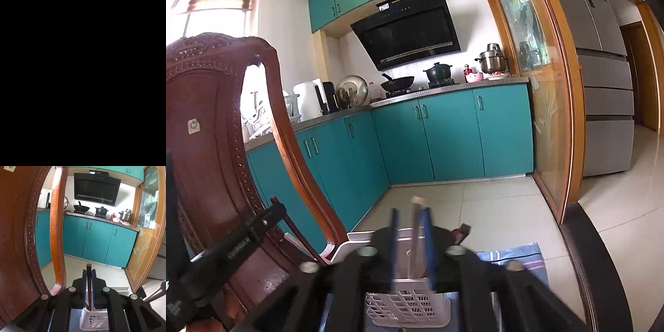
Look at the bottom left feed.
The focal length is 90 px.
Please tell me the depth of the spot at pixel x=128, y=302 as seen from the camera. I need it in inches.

2.3in

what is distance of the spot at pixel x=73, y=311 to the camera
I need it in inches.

10.8in

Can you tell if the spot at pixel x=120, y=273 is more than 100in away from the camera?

nope

